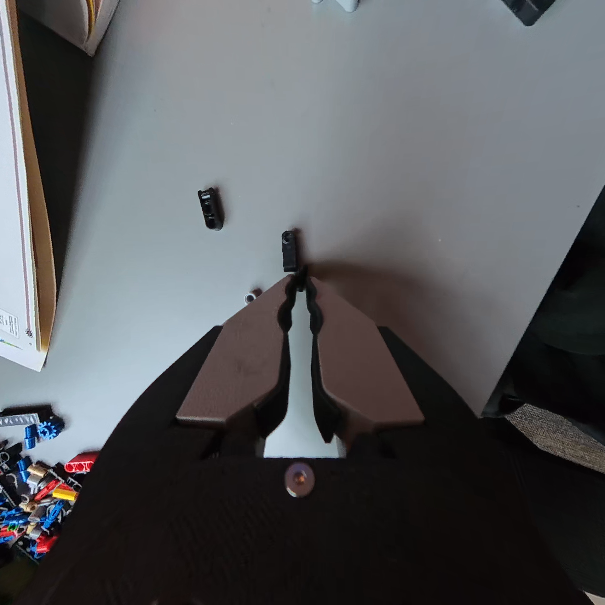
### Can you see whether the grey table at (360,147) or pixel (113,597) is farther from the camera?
the grey table at (360,147)

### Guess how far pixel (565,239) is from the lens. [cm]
14.1 centimeters

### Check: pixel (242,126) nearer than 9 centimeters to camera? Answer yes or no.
no

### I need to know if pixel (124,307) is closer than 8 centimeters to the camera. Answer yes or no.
no

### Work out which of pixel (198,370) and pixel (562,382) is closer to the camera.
pixel (198,370)

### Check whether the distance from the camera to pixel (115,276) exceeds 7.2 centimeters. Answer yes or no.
yes

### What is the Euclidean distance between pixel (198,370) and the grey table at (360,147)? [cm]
14.0 centimeters

